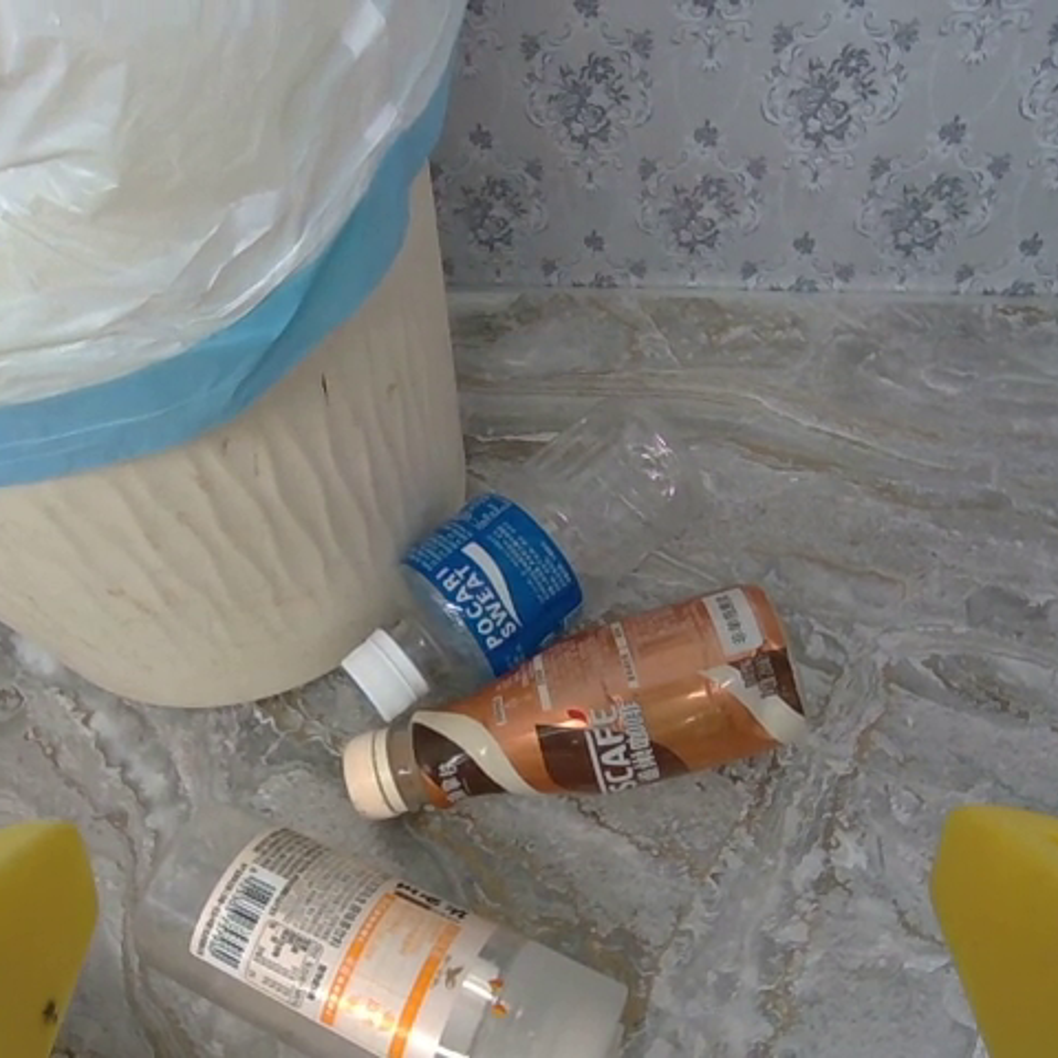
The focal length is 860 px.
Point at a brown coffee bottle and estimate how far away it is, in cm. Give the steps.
Location: (600, 717)
Edge pixels: (346, 783), (788, 659)
Size in the image = √((788 - 346)² + (783 - 659)²) = 459 px
Physical size ≈ 16.1 cm
Depth = focal length · physical size / size in the image = 860 · 16.1 / 459 = 30.2 cm
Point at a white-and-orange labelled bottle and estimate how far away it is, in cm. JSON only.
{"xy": [382, 959], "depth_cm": 25.0}
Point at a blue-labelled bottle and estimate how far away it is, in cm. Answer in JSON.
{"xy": [492, 585], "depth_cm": 31.6}
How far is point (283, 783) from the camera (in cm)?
34.4
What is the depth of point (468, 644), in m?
0.320
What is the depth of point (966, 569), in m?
0.365
